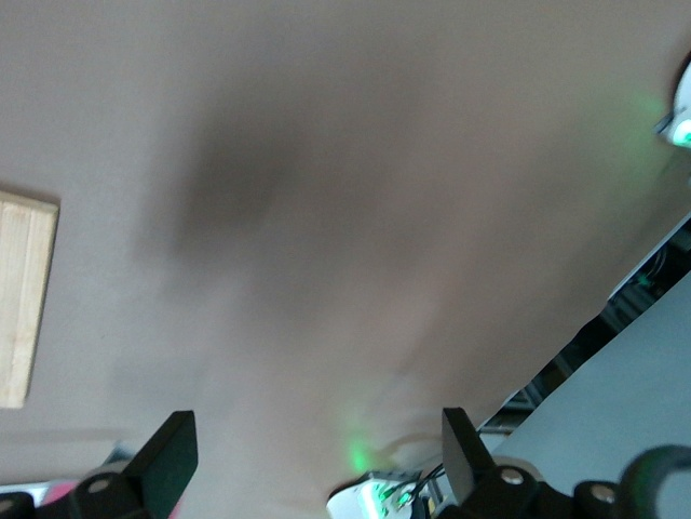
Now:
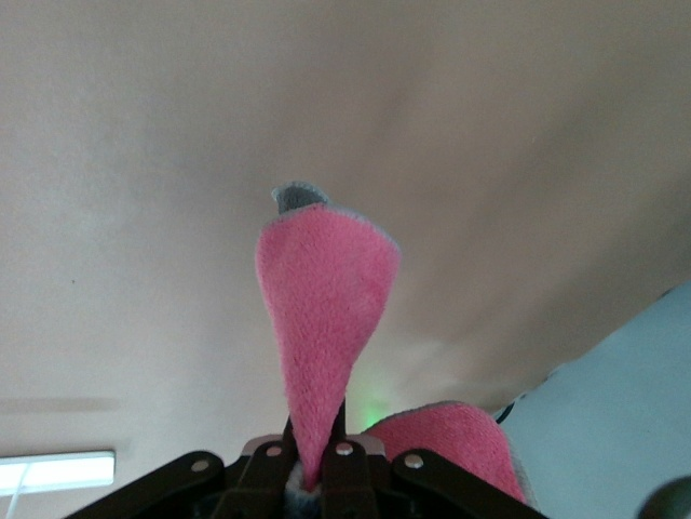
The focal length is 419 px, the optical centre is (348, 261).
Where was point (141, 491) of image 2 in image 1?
on the gripper
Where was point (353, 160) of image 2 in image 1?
[292, 244]
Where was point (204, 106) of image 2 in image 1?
[187, 220]
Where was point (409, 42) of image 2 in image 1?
[316, 173]
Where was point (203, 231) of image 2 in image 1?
[192, 298]
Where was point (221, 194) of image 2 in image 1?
[203, 272]
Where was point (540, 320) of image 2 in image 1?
[476, 353]
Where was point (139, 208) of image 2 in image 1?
[148, 285]
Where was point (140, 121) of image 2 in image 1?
[147, 232]
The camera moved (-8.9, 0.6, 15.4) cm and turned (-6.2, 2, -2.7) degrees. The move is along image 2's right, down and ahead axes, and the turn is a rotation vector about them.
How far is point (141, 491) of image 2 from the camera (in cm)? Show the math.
In image 1: it moves with the camera, so can't triangulate
Depth by eye ~ 9.8 cm
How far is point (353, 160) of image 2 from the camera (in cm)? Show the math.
In image 1: (292, 244)
Lens distortion: small
Without the rotation = (292, 244) rotated by (6.2, -2, 2.7) degrees = (278, 195)
Parallax in x = 278 - 353 = -75 px
Pixels from centre = 278 - 348 = -70 px
Depth = (focal length * move right - pixels from centre * move ahead) / parallax = (419 * (-8.9) - (-70) * 15.4) / (-75) = (-3729.1 - (-1078)) / (-75) = -2651.1 / (-75) = 35.3 cm
